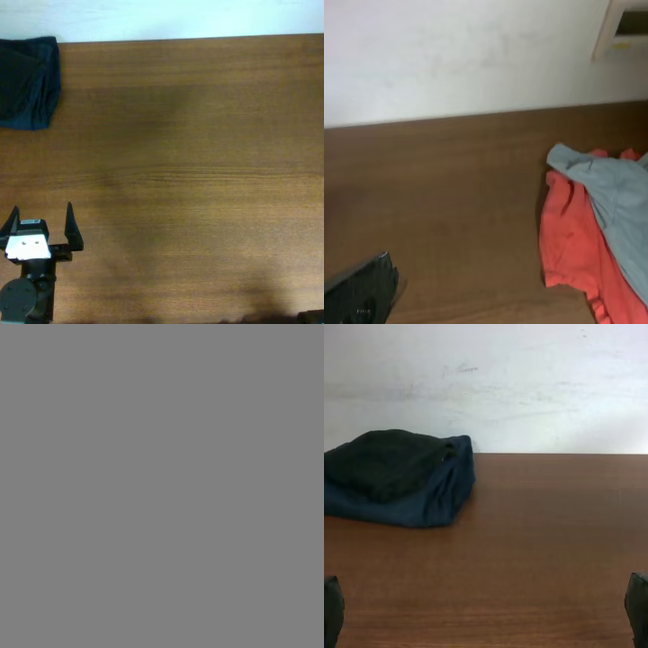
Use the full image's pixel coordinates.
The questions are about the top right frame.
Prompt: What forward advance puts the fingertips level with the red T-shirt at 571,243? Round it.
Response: Roughly 12 inches.

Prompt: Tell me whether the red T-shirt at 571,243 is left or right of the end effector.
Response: The answer is right.

